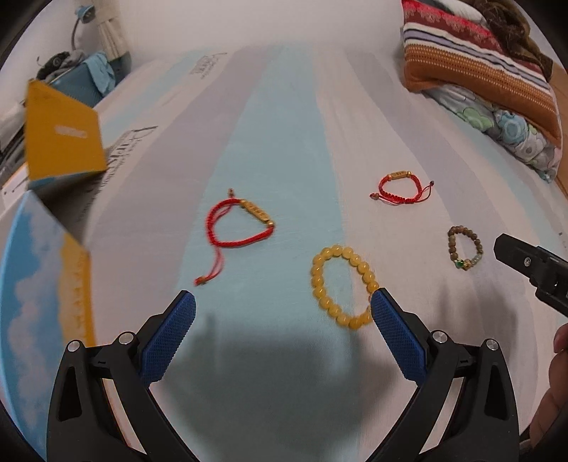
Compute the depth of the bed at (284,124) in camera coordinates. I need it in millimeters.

328 mm.

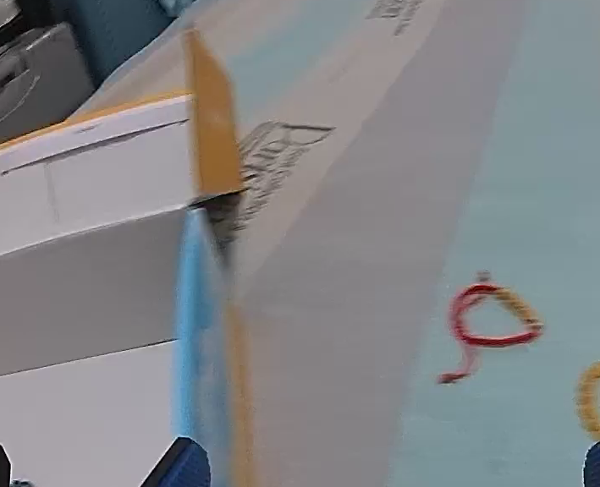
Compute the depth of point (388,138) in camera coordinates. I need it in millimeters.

581 mm.

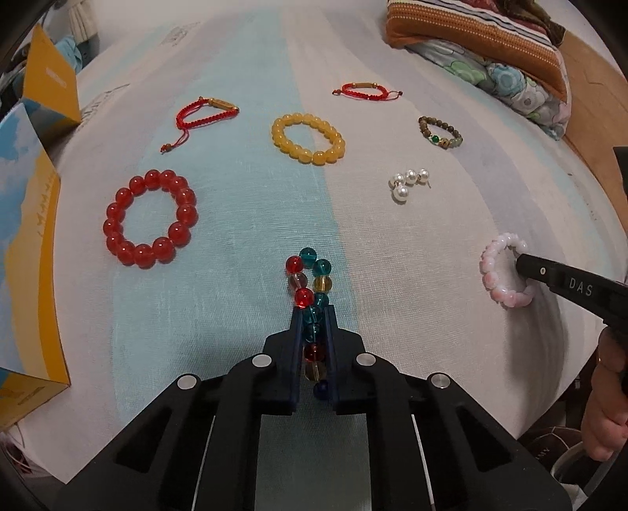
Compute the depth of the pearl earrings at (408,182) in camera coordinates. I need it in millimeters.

168 mm.

